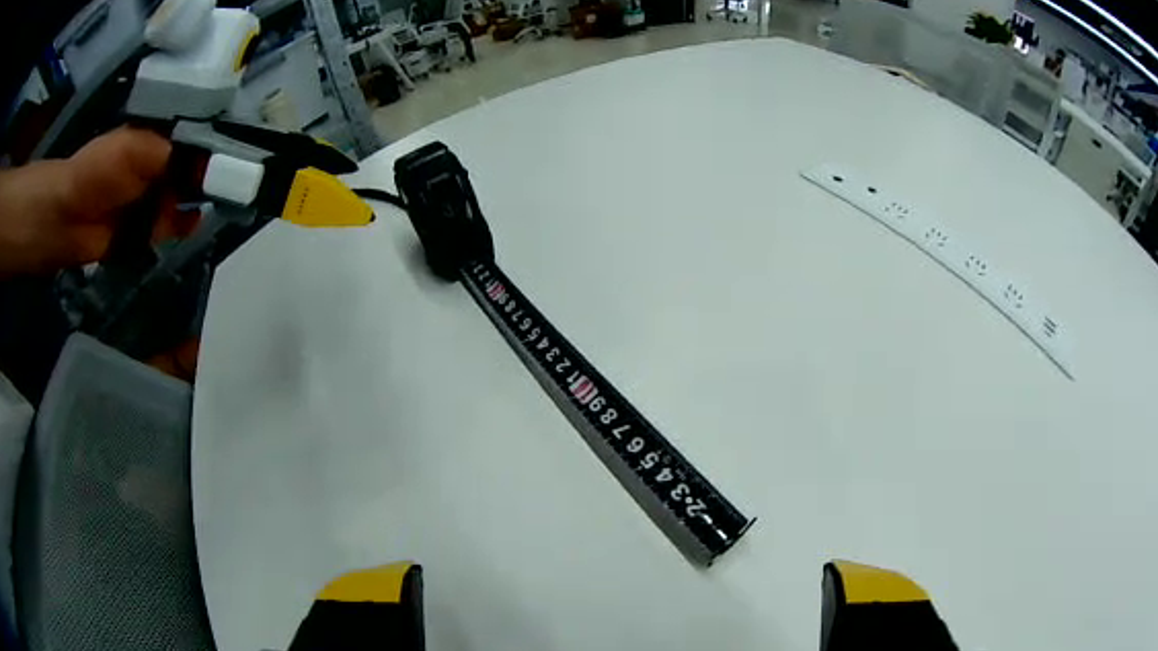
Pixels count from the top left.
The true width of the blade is 2.6 cm.
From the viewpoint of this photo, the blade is 20.3 cm away.
